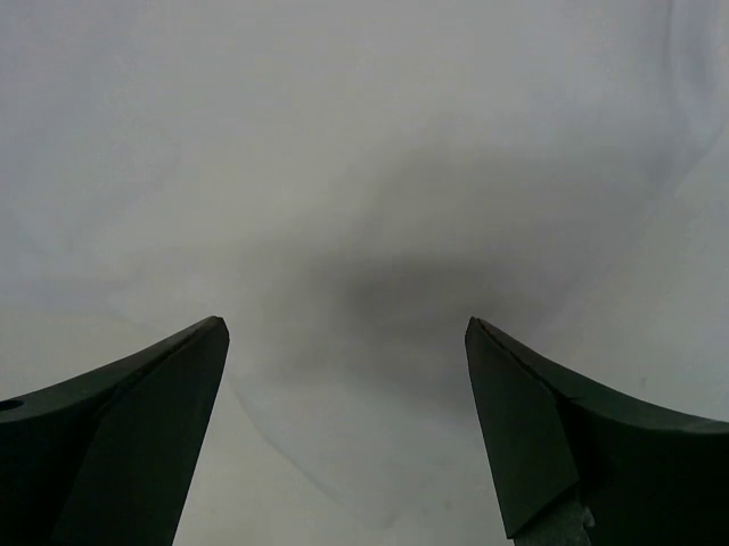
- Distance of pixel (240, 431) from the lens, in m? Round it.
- About 0.29 metres
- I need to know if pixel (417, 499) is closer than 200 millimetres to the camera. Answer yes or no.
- No
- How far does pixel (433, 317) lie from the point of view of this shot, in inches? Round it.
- About 10 inches
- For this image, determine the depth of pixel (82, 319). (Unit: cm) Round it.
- About 28 centimetres
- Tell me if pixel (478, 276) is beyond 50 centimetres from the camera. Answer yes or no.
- No
